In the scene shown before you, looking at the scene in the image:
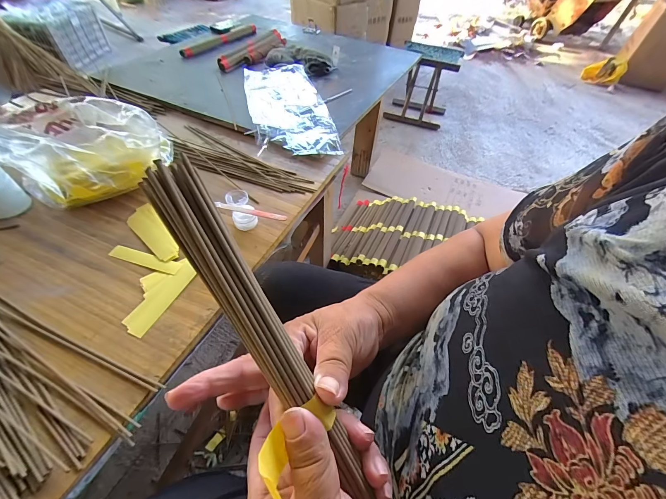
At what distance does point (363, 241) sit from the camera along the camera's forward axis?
89.5 centimetres

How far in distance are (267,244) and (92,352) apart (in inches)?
9.56

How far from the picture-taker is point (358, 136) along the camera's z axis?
108.3 cm

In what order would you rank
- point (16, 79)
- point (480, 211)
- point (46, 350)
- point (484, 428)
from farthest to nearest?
point (16, 79)
point (480, 211)
point (46, 350)
point (484, 428)

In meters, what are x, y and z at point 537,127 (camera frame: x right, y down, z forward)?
(1.084, -0.648, 1.548)

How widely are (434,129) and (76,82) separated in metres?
1.399

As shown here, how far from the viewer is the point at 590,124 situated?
1.570 m

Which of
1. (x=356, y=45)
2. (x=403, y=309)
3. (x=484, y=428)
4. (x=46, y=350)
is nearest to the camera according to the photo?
(x=484, y=428)

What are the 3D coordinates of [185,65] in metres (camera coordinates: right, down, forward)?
(-0.417, -0.520, 0.824)

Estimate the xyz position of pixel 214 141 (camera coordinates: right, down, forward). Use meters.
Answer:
(-0.249, -0.226, 0.614)

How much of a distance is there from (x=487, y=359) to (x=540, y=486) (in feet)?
0.201

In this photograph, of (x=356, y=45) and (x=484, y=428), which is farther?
(x=356, y=45)

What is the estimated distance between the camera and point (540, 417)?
0.419 ft

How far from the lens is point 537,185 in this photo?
1.263 meters

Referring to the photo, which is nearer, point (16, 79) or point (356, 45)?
point (356, 45)

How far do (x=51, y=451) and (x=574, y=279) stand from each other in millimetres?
433

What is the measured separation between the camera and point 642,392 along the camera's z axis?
0.105 meters

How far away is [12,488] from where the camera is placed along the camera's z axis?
0.249 metres

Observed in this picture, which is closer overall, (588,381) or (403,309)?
(588,381)

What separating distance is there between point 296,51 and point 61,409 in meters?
0.940

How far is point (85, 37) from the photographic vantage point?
6.160 ft

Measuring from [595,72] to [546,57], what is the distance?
0.374m

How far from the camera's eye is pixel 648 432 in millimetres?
98
